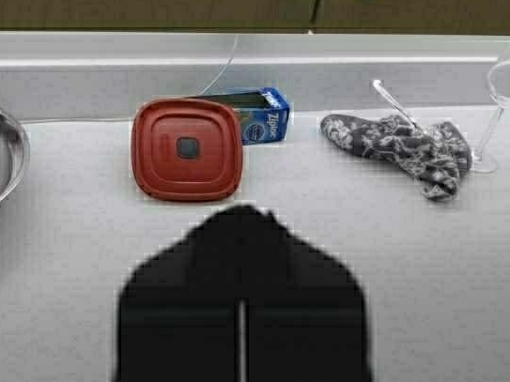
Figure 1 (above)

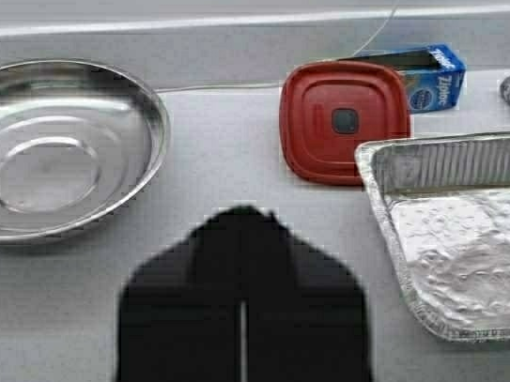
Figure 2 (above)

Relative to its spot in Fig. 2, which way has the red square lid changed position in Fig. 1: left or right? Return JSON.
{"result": "left"}
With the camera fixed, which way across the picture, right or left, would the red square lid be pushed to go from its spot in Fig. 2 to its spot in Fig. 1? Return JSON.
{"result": "left"}
